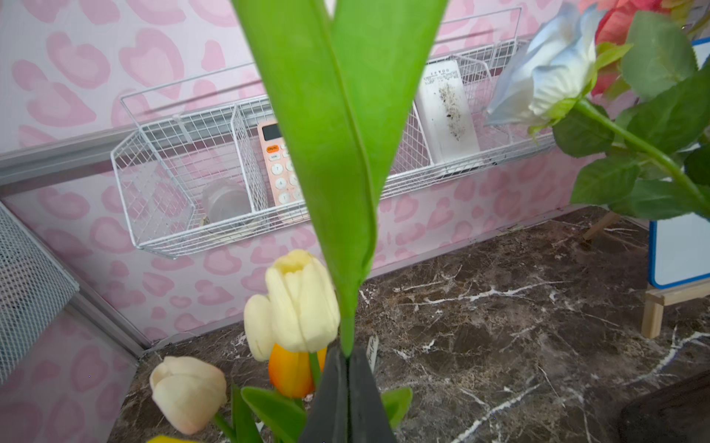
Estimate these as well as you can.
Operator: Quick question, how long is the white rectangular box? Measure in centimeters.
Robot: Approximately 12.7 centimetres
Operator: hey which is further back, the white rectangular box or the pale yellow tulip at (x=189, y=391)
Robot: The white rectangular box
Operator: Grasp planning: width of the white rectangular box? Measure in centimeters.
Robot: Approximately 7.0 centimetres
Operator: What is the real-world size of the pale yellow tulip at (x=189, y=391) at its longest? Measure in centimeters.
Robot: Approximately 4.4 centimetres
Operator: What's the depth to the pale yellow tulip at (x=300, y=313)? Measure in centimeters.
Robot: Approximately 10.4 centimetres
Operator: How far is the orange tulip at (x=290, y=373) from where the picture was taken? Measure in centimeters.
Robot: Approximately 13.1 centimetres
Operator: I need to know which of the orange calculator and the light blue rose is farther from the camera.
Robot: The orange calculator
